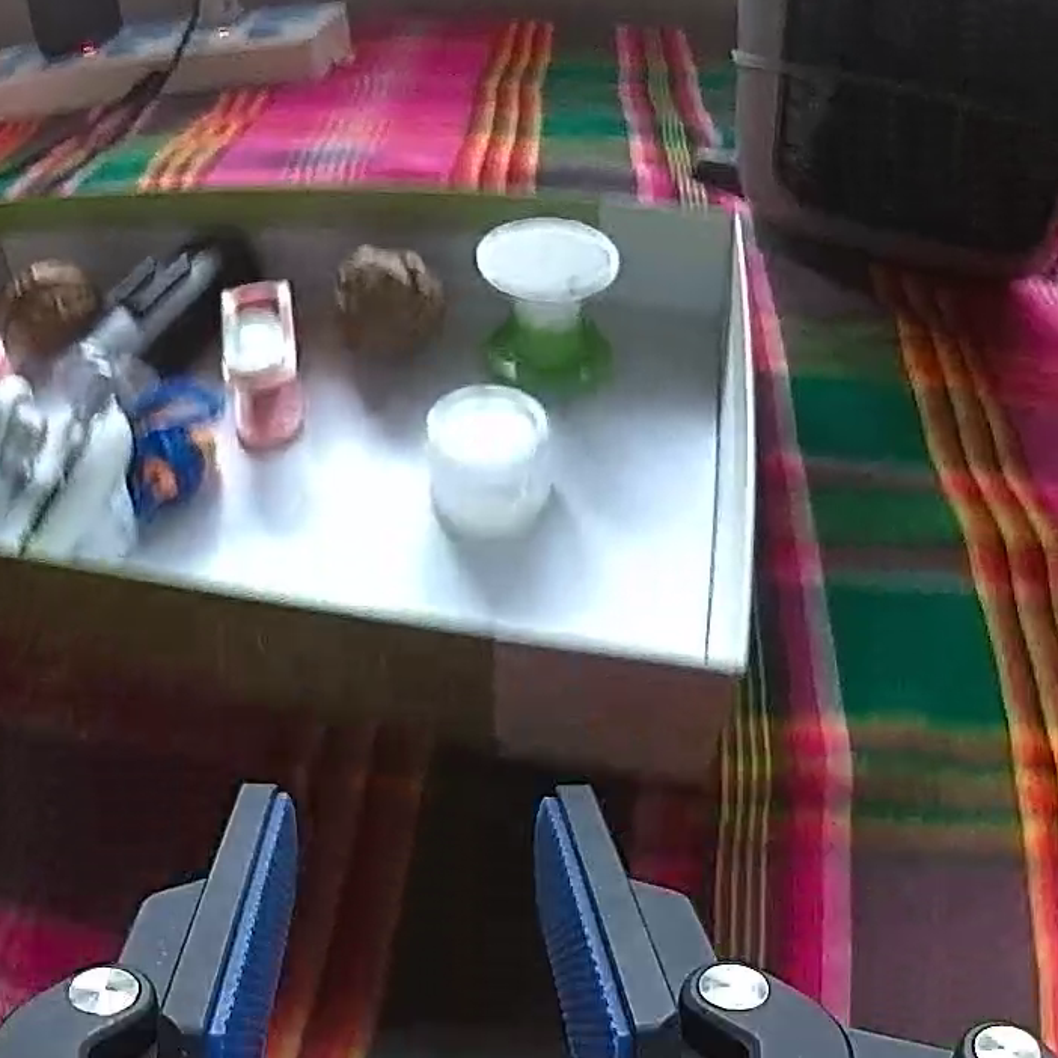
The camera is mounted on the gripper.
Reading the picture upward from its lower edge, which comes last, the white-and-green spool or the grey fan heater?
the grey fan heater

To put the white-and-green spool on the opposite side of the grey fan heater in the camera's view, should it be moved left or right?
right

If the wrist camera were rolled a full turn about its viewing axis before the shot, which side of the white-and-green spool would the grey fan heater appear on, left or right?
right

